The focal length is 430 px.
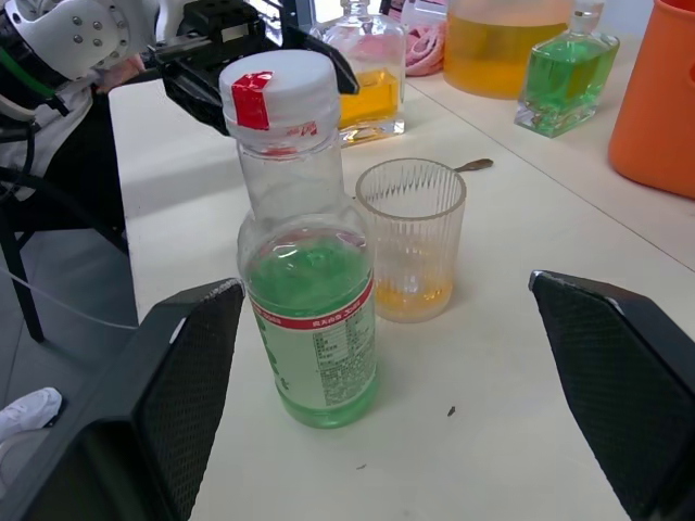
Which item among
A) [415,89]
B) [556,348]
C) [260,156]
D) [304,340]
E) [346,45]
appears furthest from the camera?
[415,89]

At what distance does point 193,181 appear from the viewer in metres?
0.44

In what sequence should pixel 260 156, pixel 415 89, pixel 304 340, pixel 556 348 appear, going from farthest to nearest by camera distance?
pixel 415 89 > pixel 304 340 > pixel 260 156 > pixel 556 348

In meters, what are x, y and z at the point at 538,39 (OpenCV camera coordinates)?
(0.226, -0.259, 0.502)

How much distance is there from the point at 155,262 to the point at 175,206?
78mm

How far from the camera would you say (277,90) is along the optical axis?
123mm

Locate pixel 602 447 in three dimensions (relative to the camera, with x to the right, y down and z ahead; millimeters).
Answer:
(47, 35, 78)

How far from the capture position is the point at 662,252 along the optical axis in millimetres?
333

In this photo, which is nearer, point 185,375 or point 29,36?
point 185,375

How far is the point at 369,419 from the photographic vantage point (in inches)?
9.75

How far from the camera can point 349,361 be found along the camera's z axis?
0.679 ft

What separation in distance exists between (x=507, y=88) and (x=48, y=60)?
0.48 metres

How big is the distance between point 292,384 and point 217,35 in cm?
22.3

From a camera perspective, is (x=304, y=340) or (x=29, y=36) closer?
(x=304, y=340)

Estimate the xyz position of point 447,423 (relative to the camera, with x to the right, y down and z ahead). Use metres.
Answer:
(0.057, 0.095, 0.243)

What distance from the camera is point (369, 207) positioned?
24.6 cm

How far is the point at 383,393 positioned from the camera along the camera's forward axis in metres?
0.26

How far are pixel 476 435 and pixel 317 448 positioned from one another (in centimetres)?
8.9

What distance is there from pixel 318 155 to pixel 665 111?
1.158 feet

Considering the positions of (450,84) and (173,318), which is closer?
(173,318)

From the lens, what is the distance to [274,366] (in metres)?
0.21

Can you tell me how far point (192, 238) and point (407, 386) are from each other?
0.23 meters

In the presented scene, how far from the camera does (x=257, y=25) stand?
0.29m
